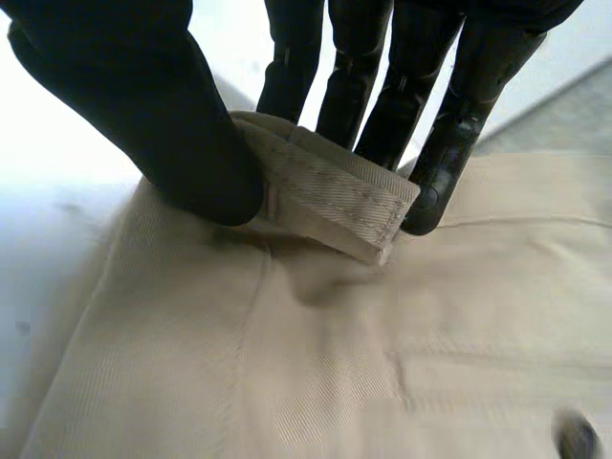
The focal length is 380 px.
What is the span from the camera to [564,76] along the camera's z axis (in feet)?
2.423

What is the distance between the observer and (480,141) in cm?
84.3

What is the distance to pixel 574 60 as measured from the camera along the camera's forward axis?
2.382 feet

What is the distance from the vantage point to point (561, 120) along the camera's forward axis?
29.04 inches

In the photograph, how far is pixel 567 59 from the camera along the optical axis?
28.68 inches

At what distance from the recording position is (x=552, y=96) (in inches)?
30.03

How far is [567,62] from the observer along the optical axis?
730 mm

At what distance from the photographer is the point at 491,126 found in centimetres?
81.0

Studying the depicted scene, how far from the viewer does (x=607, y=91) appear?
697mm
